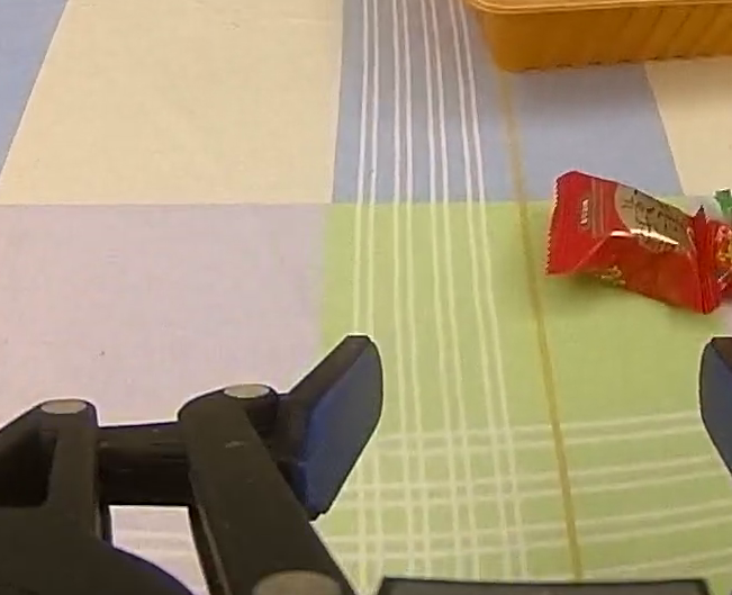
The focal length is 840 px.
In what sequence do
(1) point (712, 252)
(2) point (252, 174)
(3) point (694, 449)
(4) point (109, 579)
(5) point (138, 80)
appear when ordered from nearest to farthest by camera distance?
(4) point (109, 579)
(3) point (694, 449)
(1) point (712, 252)
(2) point (252, 174)
(5) point (138, 80)

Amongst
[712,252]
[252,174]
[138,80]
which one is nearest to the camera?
[712,252]

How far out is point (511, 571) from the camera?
24.9 centimetres

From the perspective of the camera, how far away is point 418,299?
306 millimetres

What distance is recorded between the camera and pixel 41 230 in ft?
1.054

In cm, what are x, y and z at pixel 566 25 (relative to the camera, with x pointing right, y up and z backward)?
(8.4, 11.6, -33.8)

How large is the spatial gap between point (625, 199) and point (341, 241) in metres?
0.108

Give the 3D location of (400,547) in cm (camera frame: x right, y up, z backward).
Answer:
(0.8, -7.8, -25.5)

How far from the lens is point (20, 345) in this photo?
29.3cm

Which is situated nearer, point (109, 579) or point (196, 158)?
point (109, 579)

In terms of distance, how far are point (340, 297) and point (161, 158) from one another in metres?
0.102

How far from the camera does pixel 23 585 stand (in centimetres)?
6.6

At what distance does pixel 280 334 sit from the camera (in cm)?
29.9

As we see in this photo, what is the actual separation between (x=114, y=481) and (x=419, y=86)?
11.85 inches

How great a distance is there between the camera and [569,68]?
37.7cm

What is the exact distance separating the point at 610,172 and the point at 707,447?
0.421 ft

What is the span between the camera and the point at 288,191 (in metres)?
0.334

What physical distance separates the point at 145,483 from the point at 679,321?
24.7 cm

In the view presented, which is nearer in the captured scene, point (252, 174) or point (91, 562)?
point (91, 562)

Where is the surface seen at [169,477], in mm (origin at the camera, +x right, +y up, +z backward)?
(-24, -22, -98)

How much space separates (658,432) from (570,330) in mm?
50

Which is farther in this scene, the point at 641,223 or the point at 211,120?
the point at 211,120

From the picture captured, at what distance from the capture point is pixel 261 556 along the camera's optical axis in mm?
73
